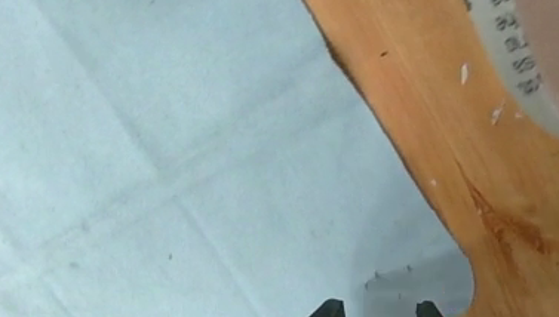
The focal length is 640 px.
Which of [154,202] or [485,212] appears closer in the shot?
[485,212]

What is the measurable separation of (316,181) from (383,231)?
0.020 meters

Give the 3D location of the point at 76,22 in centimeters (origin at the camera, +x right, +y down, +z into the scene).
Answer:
(-4.5, -3.0, 16.2)

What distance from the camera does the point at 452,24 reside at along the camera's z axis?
0.422 feet

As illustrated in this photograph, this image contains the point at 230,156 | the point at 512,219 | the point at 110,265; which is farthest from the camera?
the point at 110,265

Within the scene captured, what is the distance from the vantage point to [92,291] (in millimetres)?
187

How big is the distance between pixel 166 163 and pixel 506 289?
88mm

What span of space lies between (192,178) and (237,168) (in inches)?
0.51

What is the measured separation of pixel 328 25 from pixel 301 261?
2.26 inches

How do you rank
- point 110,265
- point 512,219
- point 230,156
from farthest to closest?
point 110,265 > point 230,156 > point 512,219

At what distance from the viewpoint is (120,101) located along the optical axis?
6.47 inches

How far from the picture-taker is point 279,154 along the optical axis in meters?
0.152

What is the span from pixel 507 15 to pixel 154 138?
104mm

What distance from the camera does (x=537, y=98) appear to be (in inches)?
3.17

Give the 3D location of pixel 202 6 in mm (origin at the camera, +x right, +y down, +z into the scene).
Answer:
(-16, -33, 149)

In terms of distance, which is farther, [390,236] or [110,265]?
[110,265]

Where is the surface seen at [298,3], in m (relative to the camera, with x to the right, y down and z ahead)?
(0.005, -0.032, 0.140)

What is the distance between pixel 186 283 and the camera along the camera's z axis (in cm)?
17.5

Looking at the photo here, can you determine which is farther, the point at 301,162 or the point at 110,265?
the point at 110,265

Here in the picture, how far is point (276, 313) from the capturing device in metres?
0.167

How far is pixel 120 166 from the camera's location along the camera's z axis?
0.170 meters

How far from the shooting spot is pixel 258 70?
14.8cm

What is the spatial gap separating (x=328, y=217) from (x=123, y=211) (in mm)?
55
